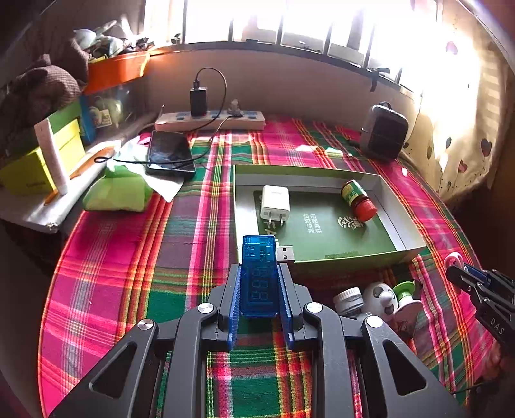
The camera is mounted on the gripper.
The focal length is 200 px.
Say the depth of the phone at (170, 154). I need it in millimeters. 283
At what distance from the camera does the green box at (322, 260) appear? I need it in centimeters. 16.0
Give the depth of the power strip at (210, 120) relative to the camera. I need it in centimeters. 39.3
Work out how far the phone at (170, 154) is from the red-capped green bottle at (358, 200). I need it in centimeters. 28.6
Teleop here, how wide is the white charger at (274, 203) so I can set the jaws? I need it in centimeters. 3.3
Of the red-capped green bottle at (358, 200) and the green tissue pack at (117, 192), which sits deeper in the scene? red-capped green bottle
